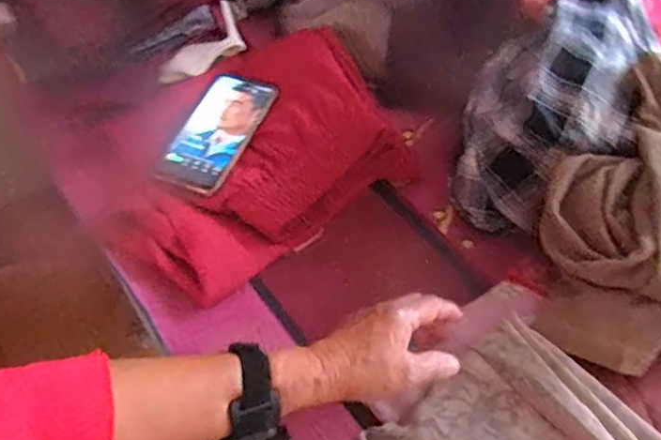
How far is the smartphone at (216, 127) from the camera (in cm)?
63.5
